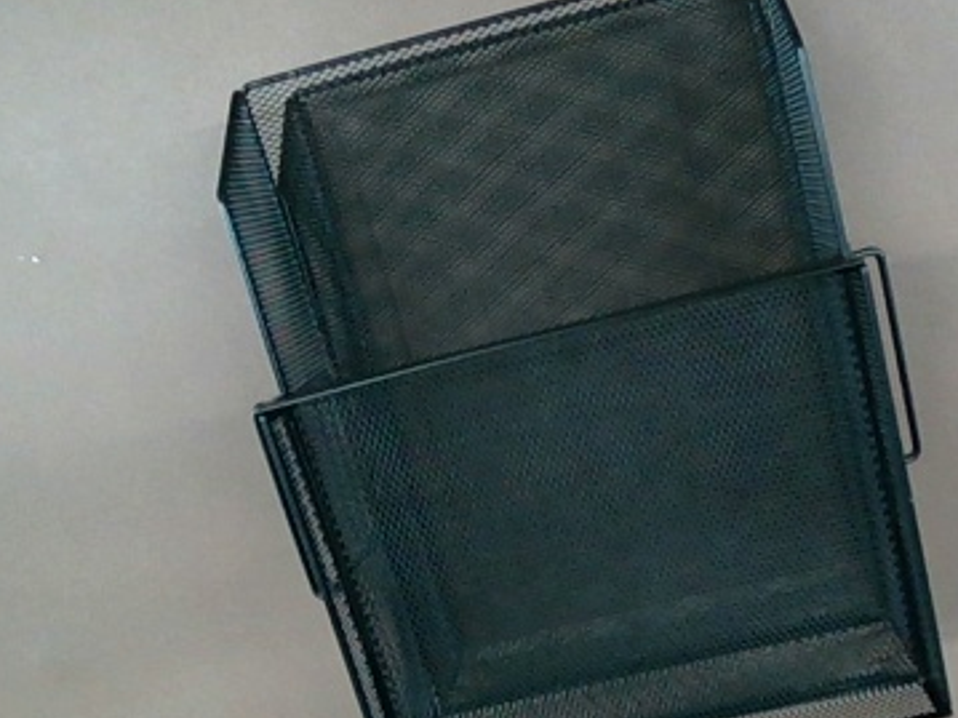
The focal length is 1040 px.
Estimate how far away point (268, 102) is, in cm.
48.2
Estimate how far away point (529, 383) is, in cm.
56.1
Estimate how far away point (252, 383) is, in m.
0.569
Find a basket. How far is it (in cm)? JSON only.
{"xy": [583, 433], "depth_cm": 56.5}
